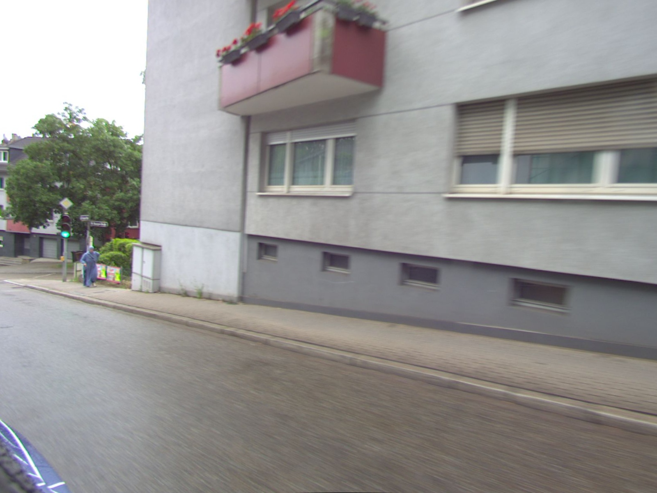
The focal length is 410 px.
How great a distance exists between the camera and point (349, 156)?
319 inches

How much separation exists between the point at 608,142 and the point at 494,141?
1.48 metres

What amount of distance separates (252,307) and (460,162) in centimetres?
557

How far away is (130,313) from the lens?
1019 cm

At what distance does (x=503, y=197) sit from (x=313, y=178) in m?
4.25

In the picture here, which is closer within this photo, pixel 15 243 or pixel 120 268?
pixel 120 268

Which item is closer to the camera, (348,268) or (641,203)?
(641,203)

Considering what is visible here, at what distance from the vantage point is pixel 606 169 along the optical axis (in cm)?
504

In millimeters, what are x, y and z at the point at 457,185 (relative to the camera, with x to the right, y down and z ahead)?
(2046, -935, 6415)

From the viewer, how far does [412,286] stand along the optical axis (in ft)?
22.7

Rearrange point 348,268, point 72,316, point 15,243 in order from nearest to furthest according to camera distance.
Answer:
point 348,268 → point 72,316 → point 15,243

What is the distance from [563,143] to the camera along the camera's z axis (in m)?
5.34

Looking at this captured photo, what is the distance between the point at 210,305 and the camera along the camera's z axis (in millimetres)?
10123

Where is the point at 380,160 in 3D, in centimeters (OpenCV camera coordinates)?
(93, -150, 727)

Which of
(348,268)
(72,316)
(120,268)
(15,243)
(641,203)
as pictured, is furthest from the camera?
(15,243)

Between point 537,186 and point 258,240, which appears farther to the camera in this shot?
point 258,240

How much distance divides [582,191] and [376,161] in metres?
3.33

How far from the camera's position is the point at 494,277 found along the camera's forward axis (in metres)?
5.92

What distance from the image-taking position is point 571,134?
208 inches

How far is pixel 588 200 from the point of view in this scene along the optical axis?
5026 millimetres

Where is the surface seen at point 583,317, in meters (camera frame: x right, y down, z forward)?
(3.29, 0.89, 5.12)

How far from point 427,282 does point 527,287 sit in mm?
1580

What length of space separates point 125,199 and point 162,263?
2132 centimetres
